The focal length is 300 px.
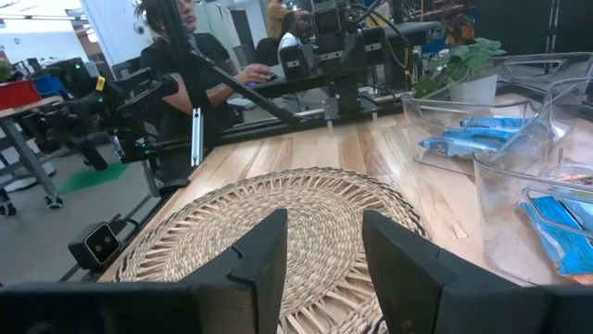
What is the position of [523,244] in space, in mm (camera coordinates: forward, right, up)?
(290, 217, -73)

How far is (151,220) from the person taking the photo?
1.619 ft

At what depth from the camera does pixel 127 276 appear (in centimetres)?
36.6

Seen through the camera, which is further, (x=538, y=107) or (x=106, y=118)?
(x=106, y=118)

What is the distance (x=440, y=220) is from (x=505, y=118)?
0.251 m

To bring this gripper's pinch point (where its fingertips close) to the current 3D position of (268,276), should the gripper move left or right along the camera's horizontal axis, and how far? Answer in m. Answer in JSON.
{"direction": "left", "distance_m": 0.017}

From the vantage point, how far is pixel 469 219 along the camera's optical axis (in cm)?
33.8

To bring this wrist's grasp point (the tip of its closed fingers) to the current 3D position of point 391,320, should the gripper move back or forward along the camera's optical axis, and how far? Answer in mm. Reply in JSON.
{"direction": "back", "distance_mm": 26}

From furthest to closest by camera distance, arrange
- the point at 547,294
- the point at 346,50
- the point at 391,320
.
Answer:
the point at 346,50, the point at 391,320, the point at 547,294

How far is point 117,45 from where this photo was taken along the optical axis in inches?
141.32

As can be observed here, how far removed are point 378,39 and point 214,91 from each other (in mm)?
423

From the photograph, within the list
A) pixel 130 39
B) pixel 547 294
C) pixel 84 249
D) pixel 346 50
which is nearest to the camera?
pixel 547 294

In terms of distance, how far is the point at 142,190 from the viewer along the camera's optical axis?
2.772 m

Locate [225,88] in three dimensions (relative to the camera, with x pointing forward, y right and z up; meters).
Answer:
(0.755, -0.182, 0.199)

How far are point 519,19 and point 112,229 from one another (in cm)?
440.6

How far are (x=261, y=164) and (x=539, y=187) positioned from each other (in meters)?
0.471

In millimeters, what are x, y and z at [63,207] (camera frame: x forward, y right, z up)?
(2806, -2206, -364)

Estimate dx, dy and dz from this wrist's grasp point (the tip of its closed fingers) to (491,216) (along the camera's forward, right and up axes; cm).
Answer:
(15.3, 15.8, -2.4)

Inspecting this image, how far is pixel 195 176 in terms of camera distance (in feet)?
2.055

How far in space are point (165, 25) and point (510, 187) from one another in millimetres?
714

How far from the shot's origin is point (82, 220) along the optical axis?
97.24 inches

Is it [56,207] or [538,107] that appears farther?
[56,207]

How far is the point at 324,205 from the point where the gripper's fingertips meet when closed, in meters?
0.310

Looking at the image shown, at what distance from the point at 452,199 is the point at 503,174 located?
0.540 feet

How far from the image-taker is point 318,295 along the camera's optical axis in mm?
283

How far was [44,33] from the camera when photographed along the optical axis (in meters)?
3.485
